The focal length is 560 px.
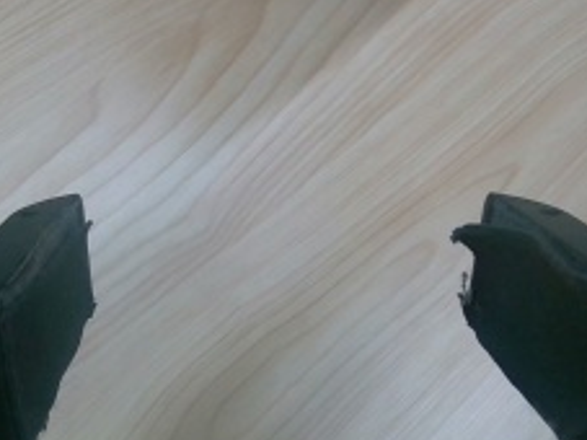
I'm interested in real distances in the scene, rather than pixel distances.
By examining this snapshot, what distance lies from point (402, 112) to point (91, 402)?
15.8 centimetres

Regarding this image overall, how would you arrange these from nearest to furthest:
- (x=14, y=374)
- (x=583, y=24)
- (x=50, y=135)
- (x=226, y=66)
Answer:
(x=14, y=374) < (x=50, y=135) < (x=226, y=66) < (x=583, y=24)

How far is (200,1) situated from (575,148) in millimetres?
164

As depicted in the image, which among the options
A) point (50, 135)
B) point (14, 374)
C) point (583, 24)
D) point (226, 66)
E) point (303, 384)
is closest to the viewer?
point (14, 374)

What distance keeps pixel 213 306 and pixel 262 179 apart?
5.1 cm

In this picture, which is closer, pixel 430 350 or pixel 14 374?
pixel 14 374

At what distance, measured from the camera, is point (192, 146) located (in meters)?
0.211

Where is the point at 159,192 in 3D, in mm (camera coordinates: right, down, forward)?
(-49, -10, 201)

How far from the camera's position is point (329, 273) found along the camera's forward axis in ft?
0.650

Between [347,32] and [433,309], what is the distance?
0.121 m

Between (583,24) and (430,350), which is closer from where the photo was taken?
(430,350)

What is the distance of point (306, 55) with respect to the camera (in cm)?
23.5

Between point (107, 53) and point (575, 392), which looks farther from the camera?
point (107, 53)

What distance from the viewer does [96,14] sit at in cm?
23.0

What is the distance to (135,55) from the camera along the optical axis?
0.224 m

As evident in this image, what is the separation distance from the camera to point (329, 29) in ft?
0.794

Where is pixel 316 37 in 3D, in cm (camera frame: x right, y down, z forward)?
(0.9, -7.6, 24.0)

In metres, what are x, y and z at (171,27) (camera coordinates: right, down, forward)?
(-0.051, -0.079, 0.232)

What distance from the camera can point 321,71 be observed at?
0.764ft

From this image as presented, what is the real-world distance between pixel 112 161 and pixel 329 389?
0.367 ft

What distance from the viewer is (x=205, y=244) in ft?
0.642

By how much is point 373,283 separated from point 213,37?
0.120 metres

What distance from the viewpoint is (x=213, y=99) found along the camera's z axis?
22.0cm
